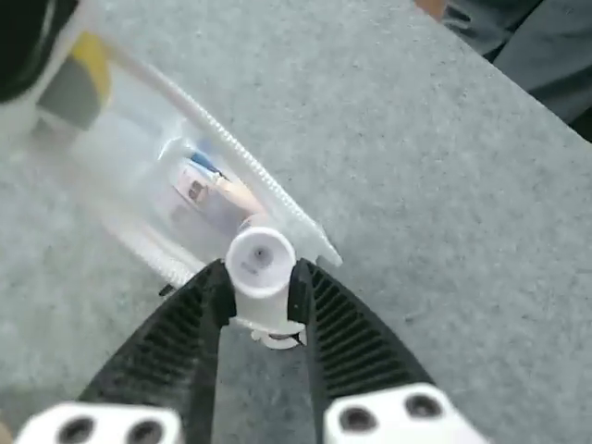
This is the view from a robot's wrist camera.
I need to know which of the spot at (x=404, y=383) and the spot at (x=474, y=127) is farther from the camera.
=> The spot at (x=474, y=127).
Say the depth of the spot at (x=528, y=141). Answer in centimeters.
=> 39.0cm.
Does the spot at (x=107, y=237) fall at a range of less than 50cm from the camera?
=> Yep.
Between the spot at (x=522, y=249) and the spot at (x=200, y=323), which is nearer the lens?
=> The spot at (x=200, y=323).
